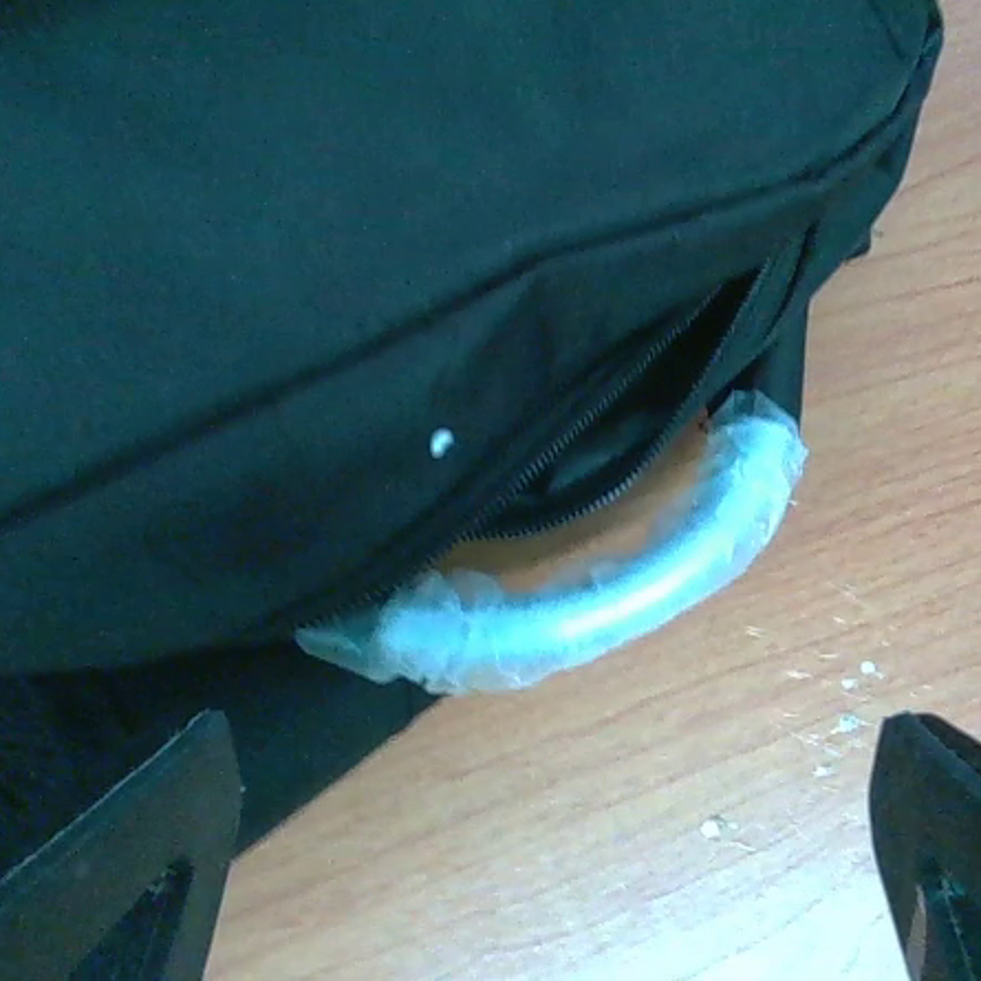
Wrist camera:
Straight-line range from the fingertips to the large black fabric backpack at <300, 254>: 10.4 centimetres.
